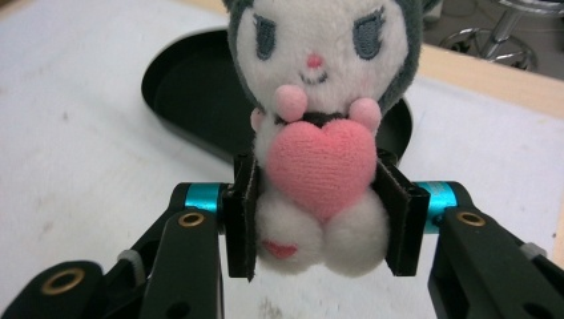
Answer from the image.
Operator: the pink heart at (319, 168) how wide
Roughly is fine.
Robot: 3 cm
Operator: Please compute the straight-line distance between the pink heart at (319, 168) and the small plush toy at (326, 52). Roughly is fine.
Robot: 3 cm
